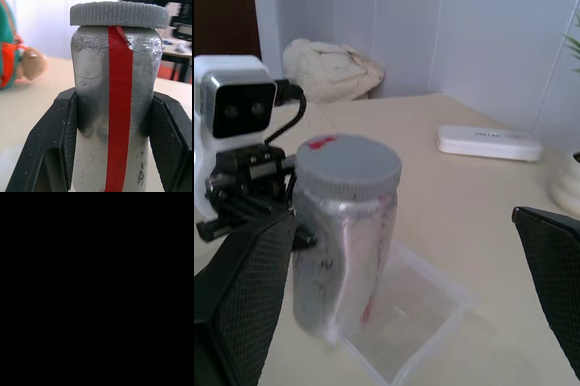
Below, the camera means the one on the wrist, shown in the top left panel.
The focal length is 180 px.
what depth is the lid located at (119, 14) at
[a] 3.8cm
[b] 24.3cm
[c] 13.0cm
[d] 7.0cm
[d]
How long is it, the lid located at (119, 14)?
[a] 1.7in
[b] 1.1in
[a]
